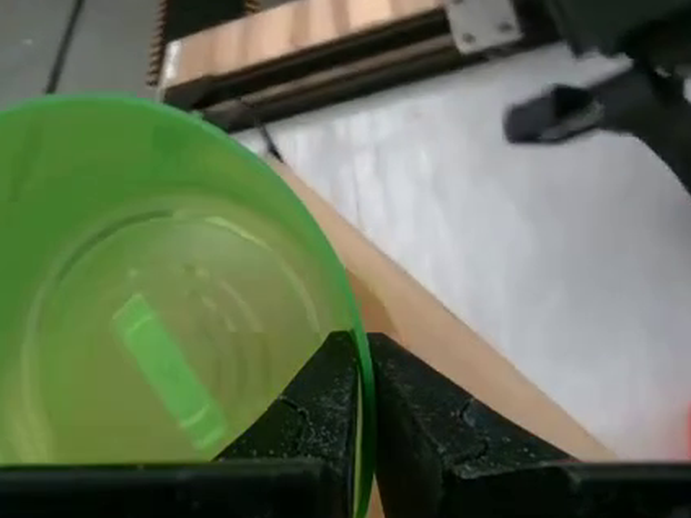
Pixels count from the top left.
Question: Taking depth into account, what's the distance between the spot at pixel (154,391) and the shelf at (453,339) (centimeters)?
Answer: Approximately 10.3 centimetres

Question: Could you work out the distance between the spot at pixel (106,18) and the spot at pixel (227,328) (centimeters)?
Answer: Approximately 304.1 centimetres

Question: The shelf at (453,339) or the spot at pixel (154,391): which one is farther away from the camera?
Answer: The shelf at (453,339)

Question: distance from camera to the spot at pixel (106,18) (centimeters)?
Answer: Approximately 263.9 centimetres

